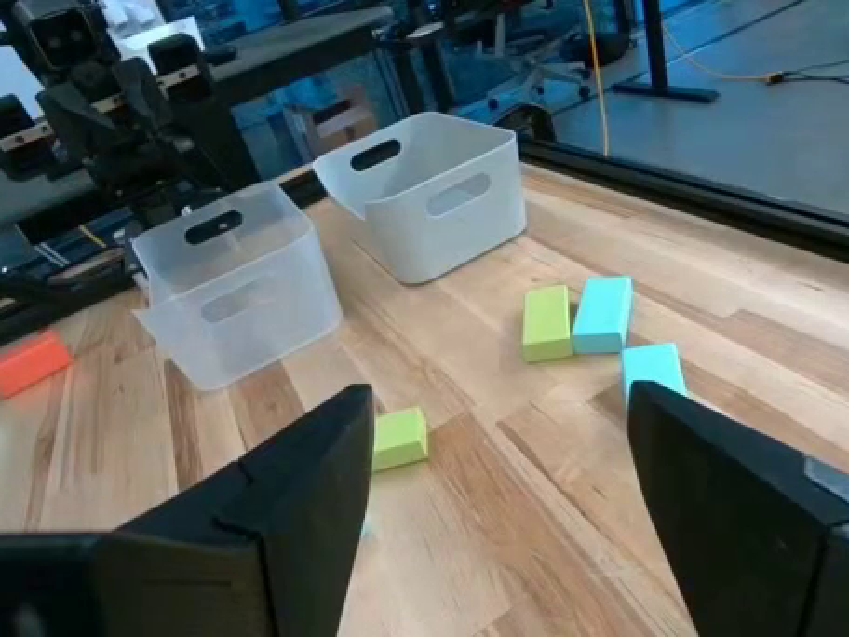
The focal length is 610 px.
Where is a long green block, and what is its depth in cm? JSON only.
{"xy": [548, 308], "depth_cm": 39.3}
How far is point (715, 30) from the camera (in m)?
3.957
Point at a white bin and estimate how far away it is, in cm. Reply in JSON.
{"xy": [242, 293], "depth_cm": 42.7}
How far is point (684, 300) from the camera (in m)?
0.383
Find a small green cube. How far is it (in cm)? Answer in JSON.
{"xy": [399, 431], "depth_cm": 33.6}
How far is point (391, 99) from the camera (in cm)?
331.8
